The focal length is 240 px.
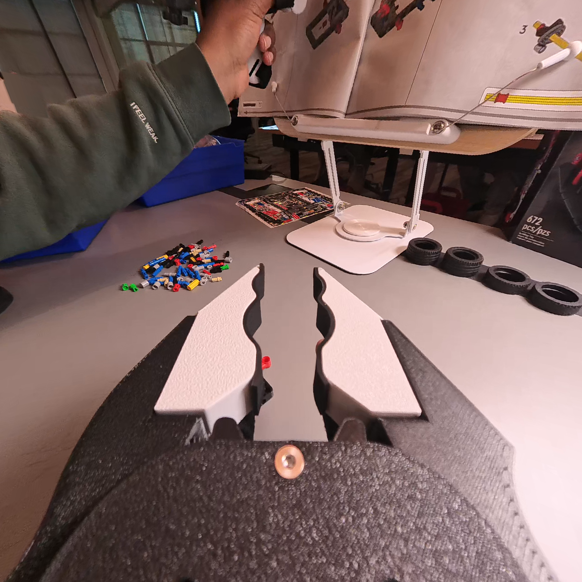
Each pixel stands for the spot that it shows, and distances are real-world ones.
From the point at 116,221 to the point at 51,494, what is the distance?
19.03 inches

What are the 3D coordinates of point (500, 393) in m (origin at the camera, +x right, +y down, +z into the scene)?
(0.167, 0.082, 0.195)

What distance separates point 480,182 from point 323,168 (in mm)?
1174

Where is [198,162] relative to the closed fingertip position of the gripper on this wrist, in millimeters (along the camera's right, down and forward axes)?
(-217, -286, 421)

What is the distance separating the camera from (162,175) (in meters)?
0.293

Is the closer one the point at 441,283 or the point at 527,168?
the point at 441,283

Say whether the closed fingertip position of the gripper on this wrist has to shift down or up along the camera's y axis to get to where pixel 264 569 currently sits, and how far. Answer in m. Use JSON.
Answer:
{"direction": "down", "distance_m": 0.057}

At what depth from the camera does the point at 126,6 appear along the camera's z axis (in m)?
4.860

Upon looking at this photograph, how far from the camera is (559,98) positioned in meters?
0.194

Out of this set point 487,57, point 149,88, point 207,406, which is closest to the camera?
point 207,406

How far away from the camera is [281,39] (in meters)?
0.348

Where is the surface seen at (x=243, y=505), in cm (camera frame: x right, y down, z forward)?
(-0.8, 3.8, 4.4)

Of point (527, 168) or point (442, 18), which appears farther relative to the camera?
point (527, 168)

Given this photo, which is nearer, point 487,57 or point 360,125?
point 487,57

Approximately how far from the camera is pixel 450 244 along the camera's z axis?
38.3 cm

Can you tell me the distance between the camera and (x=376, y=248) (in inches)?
14.70

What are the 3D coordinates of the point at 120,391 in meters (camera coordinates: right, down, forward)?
(-0.047, 0.028, 0.067)

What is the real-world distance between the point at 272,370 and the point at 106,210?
26.3cm

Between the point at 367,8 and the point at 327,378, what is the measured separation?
0.384m

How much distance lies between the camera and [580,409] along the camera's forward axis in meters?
0.183

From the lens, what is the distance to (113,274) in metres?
0.348

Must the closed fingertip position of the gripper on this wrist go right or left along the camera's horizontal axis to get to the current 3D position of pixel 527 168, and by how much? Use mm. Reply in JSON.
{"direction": "right", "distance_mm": 1298}

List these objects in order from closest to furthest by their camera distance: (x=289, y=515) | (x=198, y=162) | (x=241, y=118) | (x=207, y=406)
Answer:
1. (x=289, y=515)
2. (x=207, y=406)
3. (x=198, y=162)
4. (x=241, y=118)

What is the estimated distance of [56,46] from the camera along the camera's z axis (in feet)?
15.226

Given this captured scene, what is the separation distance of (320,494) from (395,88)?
0.334 m

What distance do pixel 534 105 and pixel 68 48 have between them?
25.937ft

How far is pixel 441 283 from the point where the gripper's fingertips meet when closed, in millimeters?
245
